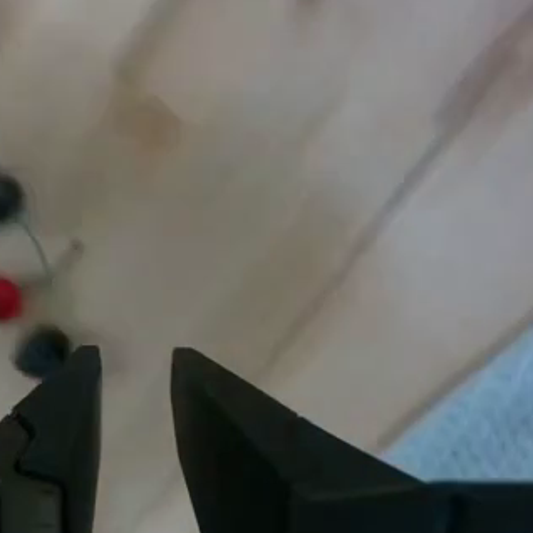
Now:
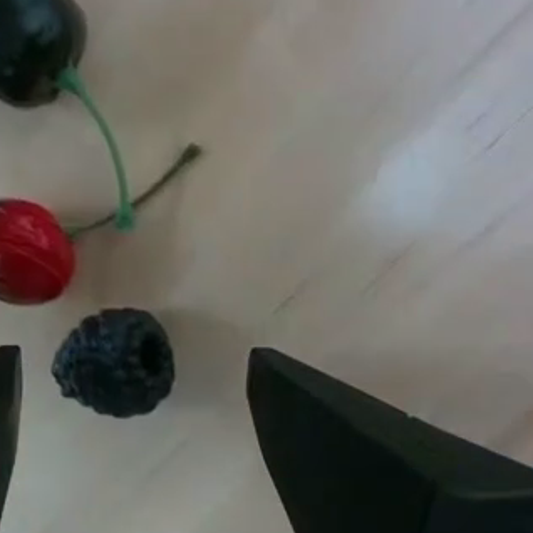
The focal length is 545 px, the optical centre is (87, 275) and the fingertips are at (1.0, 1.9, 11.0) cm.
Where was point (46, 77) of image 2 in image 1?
[5, 217]
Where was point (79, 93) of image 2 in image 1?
[23, 223]
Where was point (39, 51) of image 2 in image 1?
[1, 207]
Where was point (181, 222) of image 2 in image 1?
[76, 280]
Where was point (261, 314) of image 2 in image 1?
[121, 324]
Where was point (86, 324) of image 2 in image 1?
[31, 340]
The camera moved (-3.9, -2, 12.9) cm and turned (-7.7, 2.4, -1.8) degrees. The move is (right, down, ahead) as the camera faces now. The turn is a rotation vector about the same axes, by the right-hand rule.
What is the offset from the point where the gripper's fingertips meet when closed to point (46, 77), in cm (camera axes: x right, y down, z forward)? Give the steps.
In image 1: (5, 217)
Lens distortion: small
Corrected for the turn = (5, 217) rotated by (7.7, -2.4, 1.8) degrees = (-18, 138)
Shift in x = -18 - 46 = -64 px
Pixels from centre = -18 - 87 = -105 px
Depth = (focal length * move right - pixels from centre * move ahead) / shift = (545 * (-3.9) - (-105) * 12.9) / (-64) = (-2125.5 - (-1354.5)) / (-64) = -771 / (-64) = 12.0 cm
Right of the camera = (x - centre x) * depth / focal length = (46 - 87) * 12.0 / 545 = -0.9 cm
Down from the camera = (y - centre y) * depth / focal length = (77 - 275) * 12.0 / 545 = -4.4 cm
From the fingertips = (right, down, depth) - fingertips = (-0.9, -4.4, 12.0) - (1.0, 1.9, 11.0) = (-1.9, -6.3, 1.0) cm
Between the fingers? no
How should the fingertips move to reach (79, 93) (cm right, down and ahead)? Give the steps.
In image 1: (23, 223)
Lens distortion: small
Corrected for the turn = (23, 223) rotated by (7.7, -2.4, 1.8) degrees = (1, 145)
Shift in x = 1 - 79 = -78 px
Pixels from centre = 1 - 87 = -86 px
Depth = (focal length * move right - pixels from centre * move ahead) / shift = (545 * (-3.9) - (-86) * 12.9) / (-78) = (-2125.5 - (-1109.4)) / (-78) = -1016.1 / (-78) = 13.0 cm
Right of the camera = (x - centre x) * depth / focal length = (79 - 87) * 13.0 / 545 = -0.2 cm
Down from the camera = (y - centre y) * depth / focal length = (93 - 275) * 13.0 / 545 = -4.3 cm
From the fingertips = (right, down, depth) - fingertips = (-0.2, -4.3, 13.0) - (1.0, 1.9, 11.0) = (-1.2, -6.2, 2.0) cm
Between the fingers? no
